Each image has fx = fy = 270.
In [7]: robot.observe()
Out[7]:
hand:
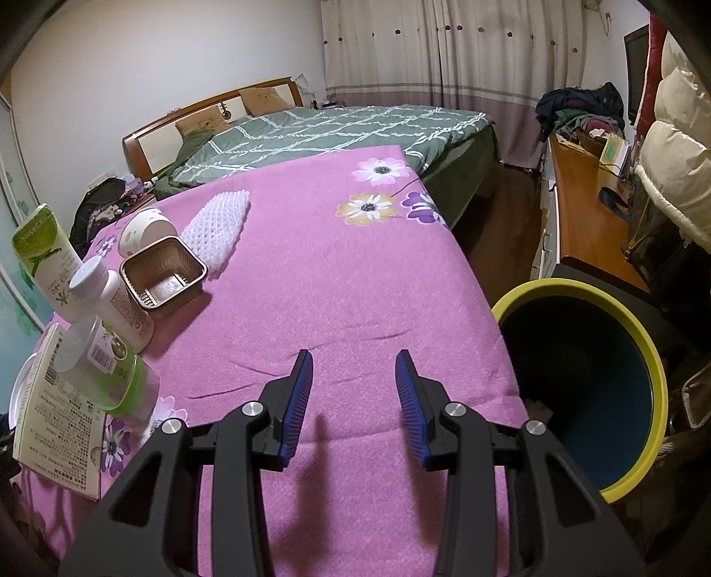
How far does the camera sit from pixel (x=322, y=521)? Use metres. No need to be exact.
0.09 m.

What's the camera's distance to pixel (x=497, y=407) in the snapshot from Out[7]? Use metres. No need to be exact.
0.12 m.

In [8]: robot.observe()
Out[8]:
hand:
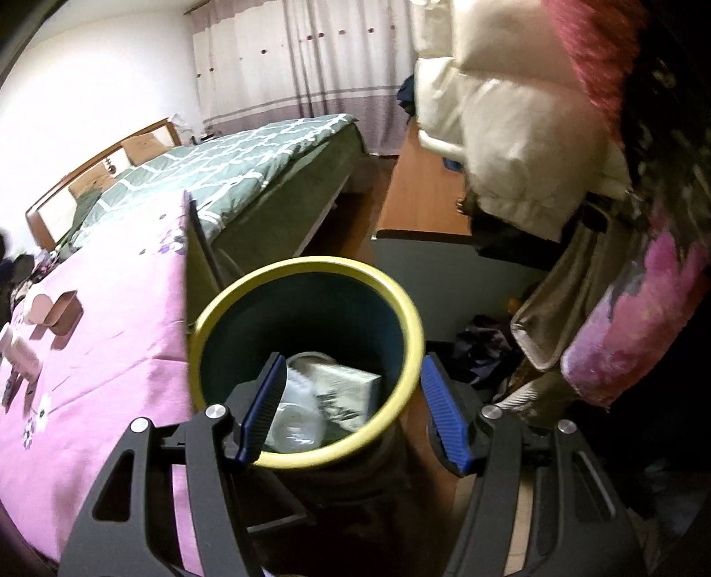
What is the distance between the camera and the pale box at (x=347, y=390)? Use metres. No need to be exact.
0.32 m.

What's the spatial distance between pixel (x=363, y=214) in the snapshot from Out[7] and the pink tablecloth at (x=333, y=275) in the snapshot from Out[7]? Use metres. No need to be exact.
0.09 m.

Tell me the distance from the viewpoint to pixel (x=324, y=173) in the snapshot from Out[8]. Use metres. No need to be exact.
1.36 m.

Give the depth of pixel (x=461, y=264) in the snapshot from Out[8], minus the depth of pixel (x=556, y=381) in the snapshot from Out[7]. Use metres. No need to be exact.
0.30 m.

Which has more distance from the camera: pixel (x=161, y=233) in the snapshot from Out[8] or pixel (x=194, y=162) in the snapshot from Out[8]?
Pixel (x=194, y=162) in the snapshot from Out[8].

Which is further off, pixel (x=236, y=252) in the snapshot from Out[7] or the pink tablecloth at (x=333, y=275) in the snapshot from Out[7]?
Pixel (x=236, y=252) in the snapshot from Out[7].

